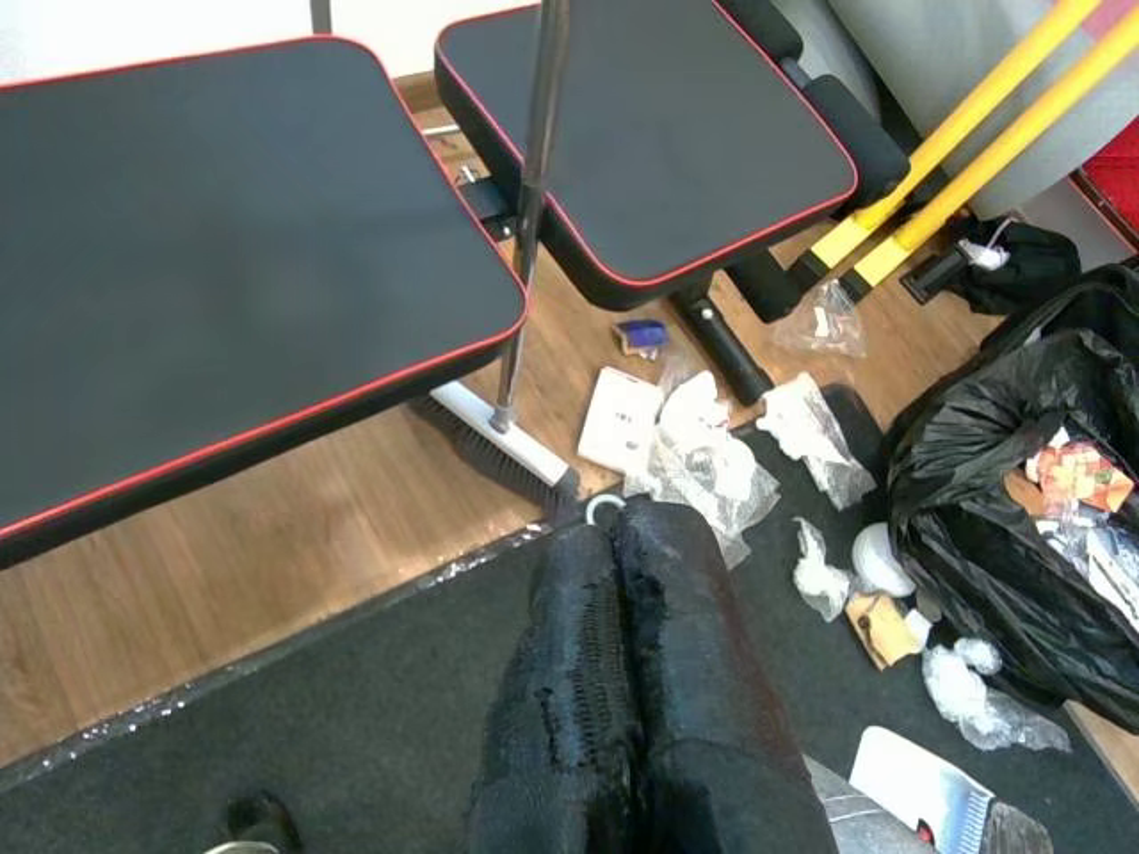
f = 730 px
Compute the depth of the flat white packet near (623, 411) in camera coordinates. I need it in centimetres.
94.5 centimetres
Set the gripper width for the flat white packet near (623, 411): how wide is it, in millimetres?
90 millimetres
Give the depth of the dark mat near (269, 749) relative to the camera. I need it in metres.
0.692 metres
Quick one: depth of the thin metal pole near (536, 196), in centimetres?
45.7 centimetres
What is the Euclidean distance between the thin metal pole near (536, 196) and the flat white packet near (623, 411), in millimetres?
511 millimetres
